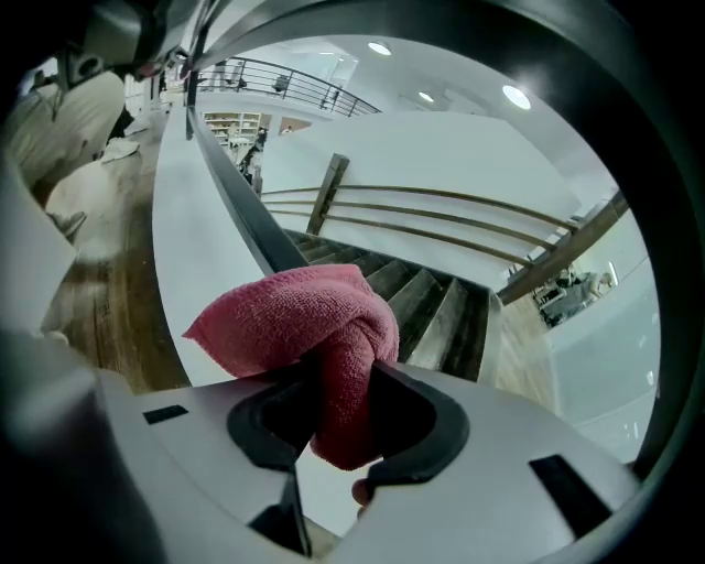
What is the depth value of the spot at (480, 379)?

55 cm

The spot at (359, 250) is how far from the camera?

186 cm

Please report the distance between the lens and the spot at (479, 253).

116 cm

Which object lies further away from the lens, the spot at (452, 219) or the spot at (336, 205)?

the spot at (336, 205)

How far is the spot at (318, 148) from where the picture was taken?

187 cm

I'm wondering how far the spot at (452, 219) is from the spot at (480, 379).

118 cm

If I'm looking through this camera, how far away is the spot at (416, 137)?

115 cm

